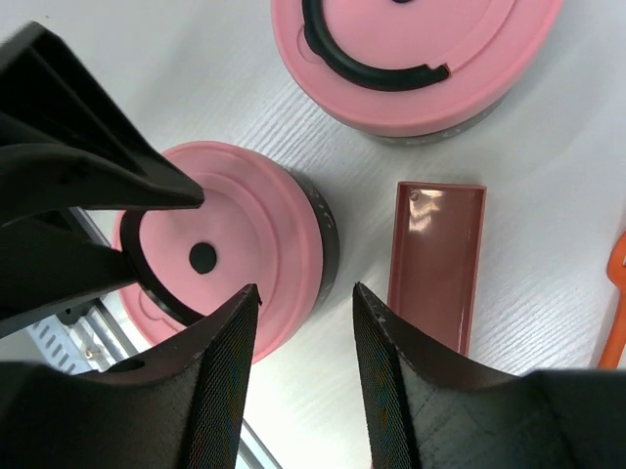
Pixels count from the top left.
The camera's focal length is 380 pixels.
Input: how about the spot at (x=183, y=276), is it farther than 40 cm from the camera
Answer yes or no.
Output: No
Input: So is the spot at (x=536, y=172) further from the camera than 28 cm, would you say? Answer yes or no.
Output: No
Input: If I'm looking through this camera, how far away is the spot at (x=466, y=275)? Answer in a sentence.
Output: The distance from the camera to the spot at (x=466, y=275) is 22.3 cm.
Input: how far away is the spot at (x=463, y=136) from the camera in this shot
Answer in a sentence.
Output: The distance from the camera to the spot at (x=463, y=136) is 22.2 cm.
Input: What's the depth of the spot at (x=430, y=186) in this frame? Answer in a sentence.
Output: The z-distance from the camera to the spot at (x=430, y=186) is 21.5 cm.
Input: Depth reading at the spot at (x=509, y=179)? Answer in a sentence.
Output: The camera depth at the spot at (x=509, y=179) is 21.5 cm.
